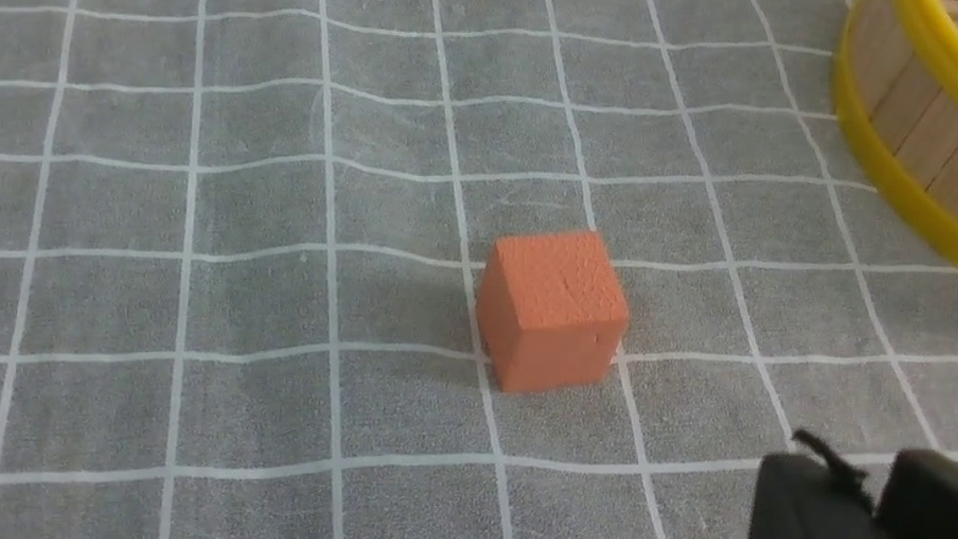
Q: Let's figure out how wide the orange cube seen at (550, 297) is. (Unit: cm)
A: 4.8 centimeters.
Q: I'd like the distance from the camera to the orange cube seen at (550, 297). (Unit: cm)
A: 32.8 centimeters.
